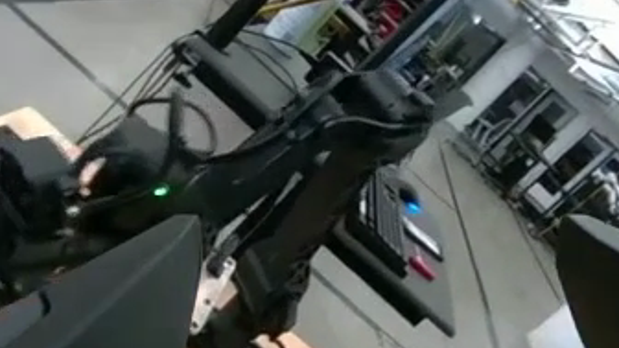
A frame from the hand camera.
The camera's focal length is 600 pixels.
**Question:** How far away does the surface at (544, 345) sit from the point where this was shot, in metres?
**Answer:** About 4.31 m

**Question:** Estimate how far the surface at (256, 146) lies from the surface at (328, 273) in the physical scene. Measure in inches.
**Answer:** About 105 in

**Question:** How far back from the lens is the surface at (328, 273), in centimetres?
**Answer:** About 315 cm

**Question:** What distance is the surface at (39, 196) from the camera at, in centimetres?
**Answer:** About 39 cm

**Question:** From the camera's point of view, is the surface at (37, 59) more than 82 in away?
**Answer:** Yes

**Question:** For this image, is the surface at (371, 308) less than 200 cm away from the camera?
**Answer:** No

